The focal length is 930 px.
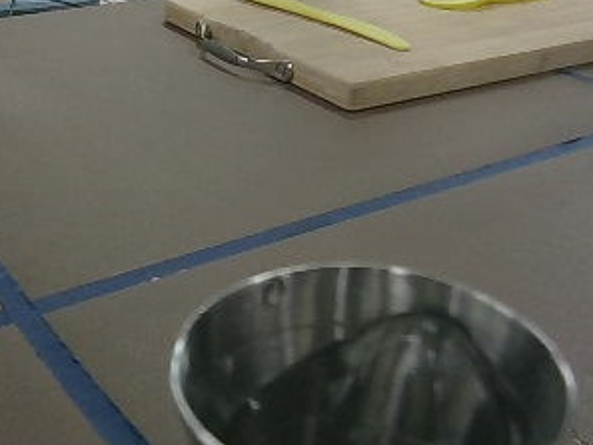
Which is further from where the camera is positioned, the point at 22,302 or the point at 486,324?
the point at 22,302

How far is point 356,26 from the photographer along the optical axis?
0.617 m

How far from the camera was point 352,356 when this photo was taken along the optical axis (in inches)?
8.40

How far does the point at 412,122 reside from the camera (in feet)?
1.707

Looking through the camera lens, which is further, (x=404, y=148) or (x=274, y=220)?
(x=404, y=148)

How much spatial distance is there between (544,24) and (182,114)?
0.283 metres

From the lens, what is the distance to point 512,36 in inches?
24.47

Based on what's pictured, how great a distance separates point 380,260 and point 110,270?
10.8 cm

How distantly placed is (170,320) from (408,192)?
0.151m

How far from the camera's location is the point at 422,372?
0.209 m

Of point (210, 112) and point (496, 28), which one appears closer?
point (210, 112)

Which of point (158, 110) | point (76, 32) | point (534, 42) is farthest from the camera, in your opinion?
point (76, 32)

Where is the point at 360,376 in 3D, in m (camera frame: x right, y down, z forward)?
(0.014, 0.034, 0.212)

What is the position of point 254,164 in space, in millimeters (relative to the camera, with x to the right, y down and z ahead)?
(-21, -29, 462)

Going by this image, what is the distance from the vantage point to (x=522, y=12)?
680mm

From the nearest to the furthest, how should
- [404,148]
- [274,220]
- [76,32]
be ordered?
1. [274,220]
2. [404,148]
3. [76,32]

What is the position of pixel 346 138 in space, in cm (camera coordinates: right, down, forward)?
(2.7, -4.5, 49.6)

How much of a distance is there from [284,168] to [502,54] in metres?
0.198

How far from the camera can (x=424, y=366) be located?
0.686 ft

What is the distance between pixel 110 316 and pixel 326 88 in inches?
9.71

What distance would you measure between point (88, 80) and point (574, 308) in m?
0.338

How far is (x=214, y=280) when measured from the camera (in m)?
0.361

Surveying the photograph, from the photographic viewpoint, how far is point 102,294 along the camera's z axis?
349mm
